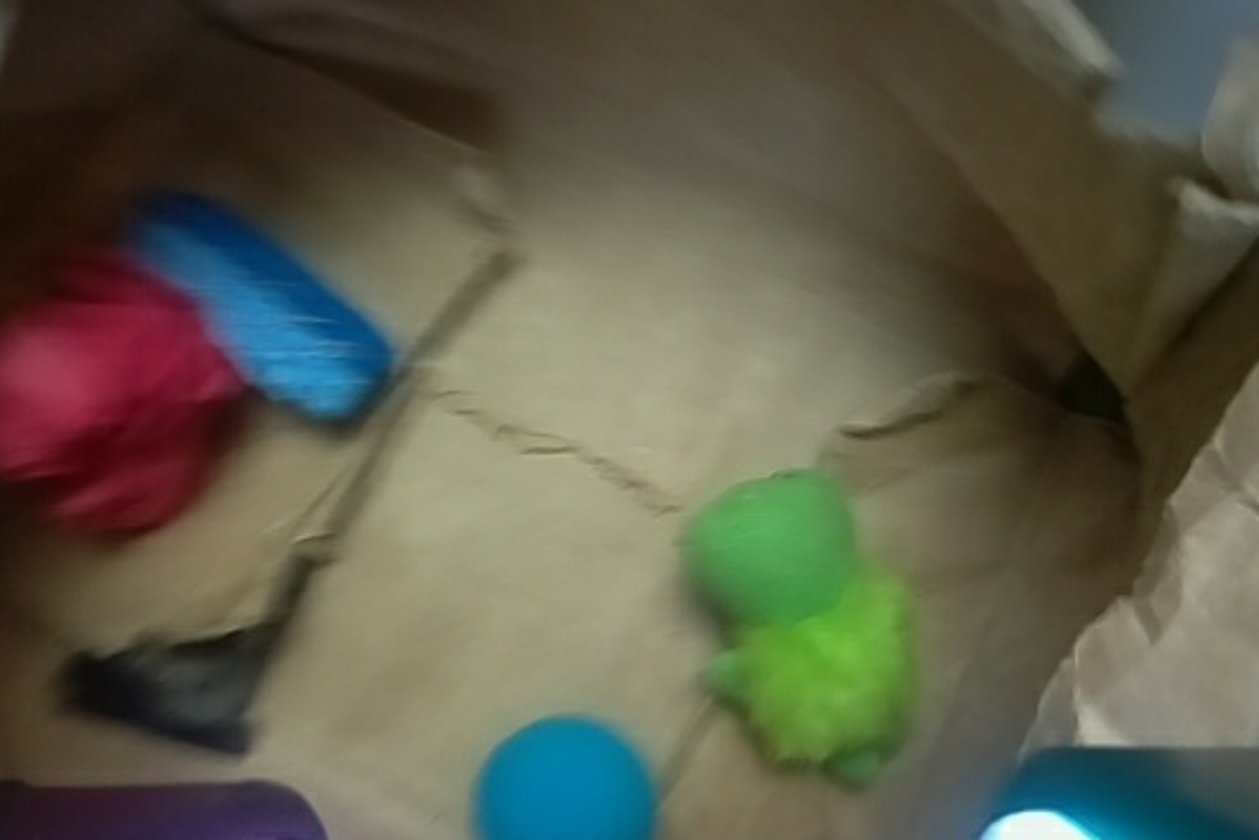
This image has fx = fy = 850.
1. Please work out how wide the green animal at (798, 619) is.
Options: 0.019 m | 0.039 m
0.039 m
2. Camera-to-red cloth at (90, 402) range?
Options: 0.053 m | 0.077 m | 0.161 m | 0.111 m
0.161 m
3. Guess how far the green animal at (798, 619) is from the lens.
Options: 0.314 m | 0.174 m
0.174 m
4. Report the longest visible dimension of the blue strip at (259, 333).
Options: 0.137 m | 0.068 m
0.068 m
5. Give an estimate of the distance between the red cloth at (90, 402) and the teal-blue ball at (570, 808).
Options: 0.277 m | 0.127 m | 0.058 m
0.127 m
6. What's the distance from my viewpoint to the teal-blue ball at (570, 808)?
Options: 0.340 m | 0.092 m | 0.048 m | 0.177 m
0.177 m
